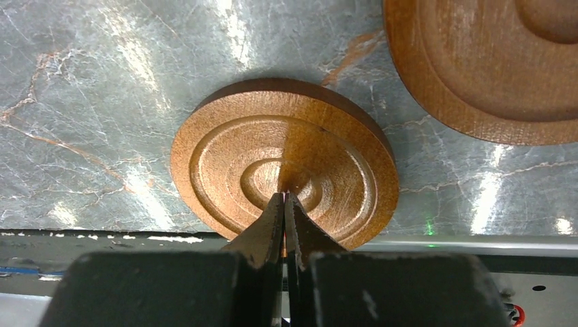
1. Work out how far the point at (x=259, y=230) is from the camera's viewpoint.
0.094 meters
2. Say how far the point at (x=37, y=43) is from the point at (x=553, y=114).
0.198 meters
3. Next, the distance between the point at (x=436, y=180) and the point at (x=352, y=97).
0.059 meters
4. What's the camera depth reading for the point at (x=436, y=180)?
0.136 meters
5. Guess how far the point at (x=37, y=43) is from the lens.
0.122 meters
